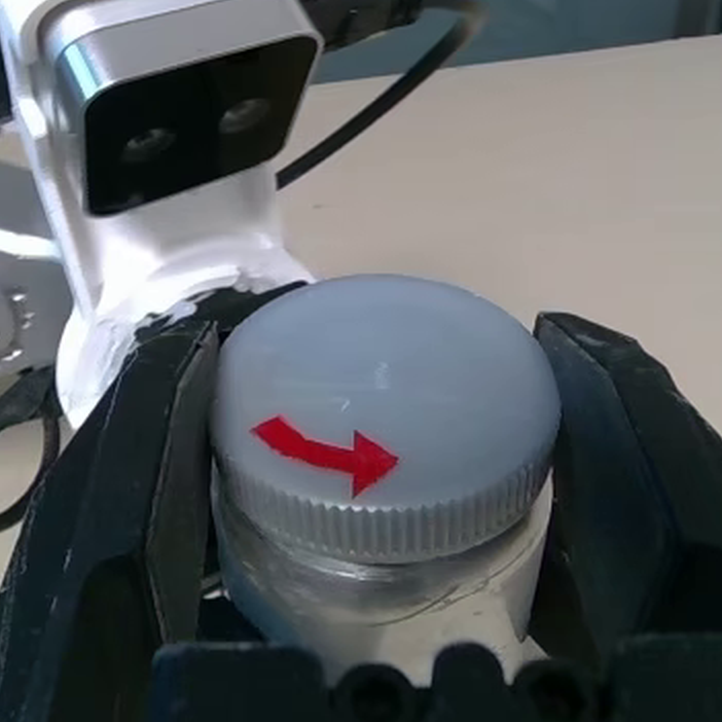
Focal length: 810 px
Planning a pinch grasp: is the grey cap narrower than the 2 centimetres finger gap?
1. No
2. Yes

1. No

